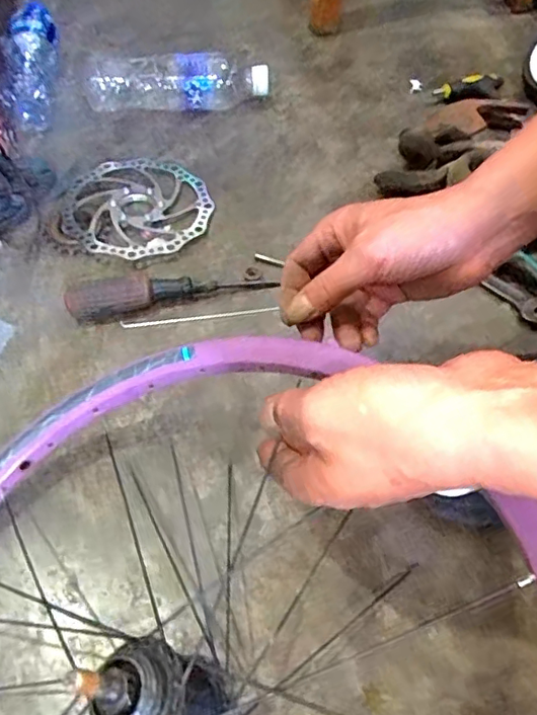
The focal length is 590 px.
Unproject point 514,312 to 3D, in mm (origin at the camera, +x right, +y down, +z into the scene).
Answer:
(220, -41, 529)

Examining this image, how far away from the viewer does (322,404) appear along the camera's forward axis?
246 millimetres

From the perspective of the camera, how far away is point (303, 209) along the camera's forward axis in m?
0.612

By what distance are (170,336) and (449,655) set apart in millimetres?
328

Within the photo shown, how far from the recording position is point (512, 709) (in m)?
0.364

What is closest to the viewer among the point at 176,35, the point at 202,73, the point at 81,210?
the point at 81,210

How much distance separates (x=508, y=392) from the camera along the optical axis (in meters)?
0.220

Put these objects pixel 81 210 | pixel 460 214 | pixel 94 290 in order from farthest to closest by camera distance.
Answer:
pixel 81 210 → pixel 94 290 → pixel 460 214

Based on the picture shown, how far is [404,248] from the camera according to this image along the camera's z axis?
352 mm

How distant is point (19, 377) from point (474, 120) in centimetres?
54.1

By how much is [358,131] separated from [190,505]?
1.556 ft

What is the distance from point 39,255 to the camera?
57.8 cm

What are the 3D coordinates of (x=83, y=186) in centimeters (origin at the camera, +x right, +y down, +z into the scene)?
(-19.7, -18.2, 62.2)

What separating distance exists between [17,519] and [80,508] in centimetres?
4.6

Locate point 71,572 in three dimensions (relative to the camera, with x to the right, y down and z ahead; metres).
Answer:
(-0.140, 0.152, 0.422)

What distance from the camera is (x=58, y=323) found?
1.766ft

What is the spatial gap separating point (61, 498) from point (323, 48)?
651 mm

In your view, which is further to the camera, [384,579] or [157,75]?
[157,75]

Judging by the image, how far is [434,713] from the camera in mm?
365

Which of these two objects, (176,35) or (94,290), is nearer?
(94,290)

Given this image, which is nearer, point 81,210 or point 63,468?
point 63,468

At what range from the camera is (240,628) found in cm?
39.5

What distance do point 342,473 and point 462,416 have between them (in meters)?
0.057
